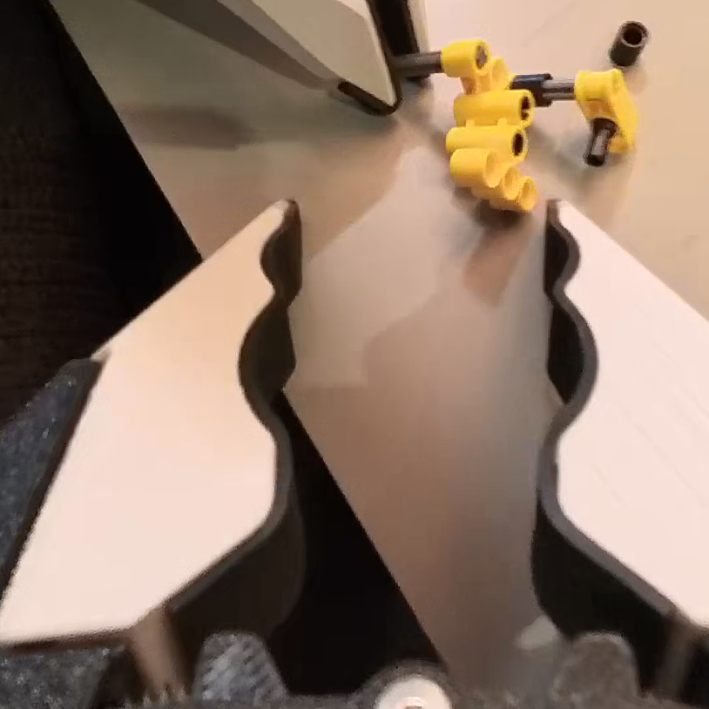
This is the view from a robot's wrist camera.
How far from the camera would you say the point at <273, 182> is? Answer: about 15.9cm
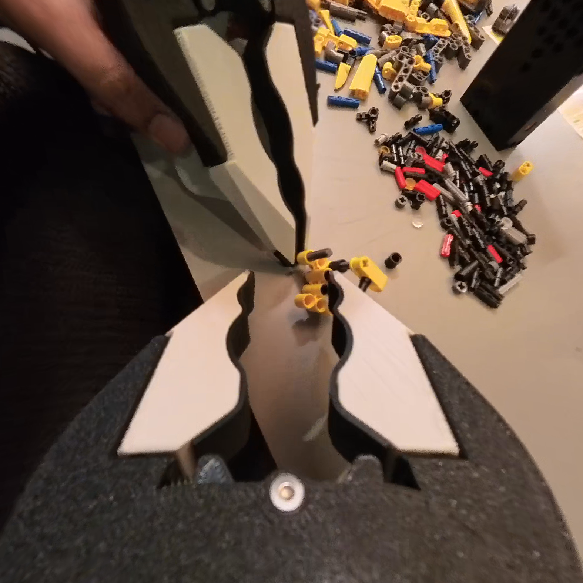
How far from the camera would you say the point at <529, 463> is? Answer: about 5.9cm
